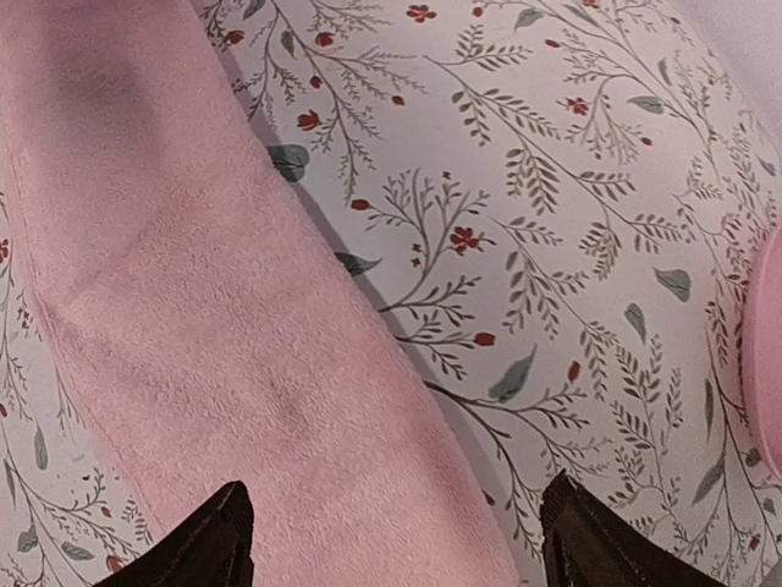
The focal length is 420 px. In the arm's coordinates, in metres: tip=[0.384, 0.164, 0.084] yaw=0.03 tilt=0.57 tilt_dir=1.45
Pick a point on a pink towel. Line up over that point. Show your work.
Pink towel: pixel (224, 354)
Where the gripper would land: (379, 433)
Gap right in the picture ≈ -0.069 m
Gap up in the picture ≈ 0.035 m
Picture right, in the arm's axes = (cos(yaw), sin(yaw)) = (cos(0.03), sin(0.03)) = (1.000, 0.030)
Picture up, in the arm's axes = (-sin(yaw), cos(yaw)) = (-0.030, 1.000)
Move = gap right × picture right + gap up × picture up = -0.069 × (1.000, 0.030) + 0.035 × (-0.030, 1.000) = (-0.070, 0.033) m
New position = tip + move = (0.384, 0.164) + (-0.070, 0.033) = (0.314, 0.197) m
Length of the move = √((-0.070)² + 0.033²) = 0.077 m
Lined up already (within 0.02 m)? 0.077 ≥ 0.02, so no
